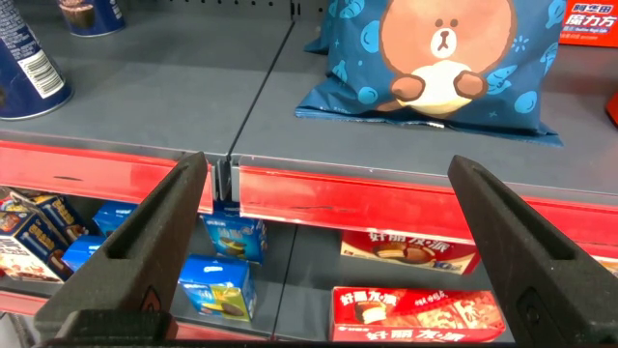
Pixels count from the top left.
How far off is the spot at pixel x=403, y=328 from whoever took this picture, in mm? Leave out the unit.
451

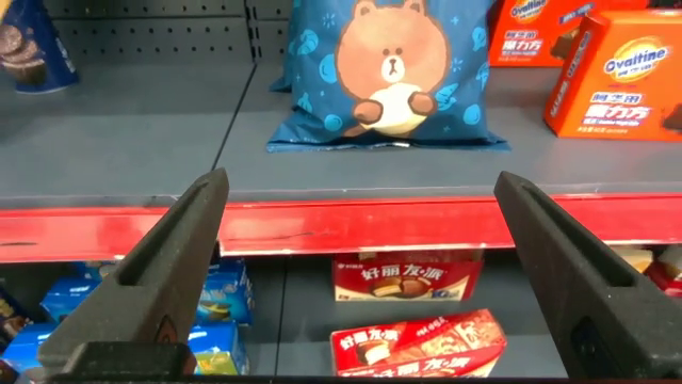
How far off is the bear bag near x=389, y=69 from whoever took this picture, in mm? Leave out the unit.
265

